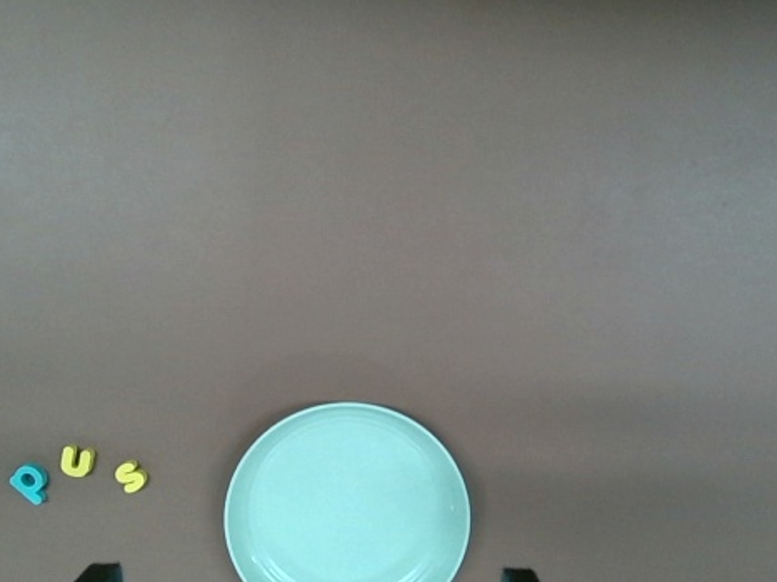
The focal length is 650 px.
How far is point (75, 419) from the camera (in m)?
0.529
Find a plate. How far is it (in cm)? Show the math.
Position in the image: (347, 512)
Edge pixels: (225, 518), (469, 518)
Apparent span = 469 − 225 = 244 px
Real span ≈ 19.7 cm
Distance from the camera = focal length × real span / apparent span = 650 × 19.7 / 244 = 52.5 cm
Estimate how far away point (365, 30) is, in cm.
49.0
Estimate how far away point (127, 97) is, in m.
0.494
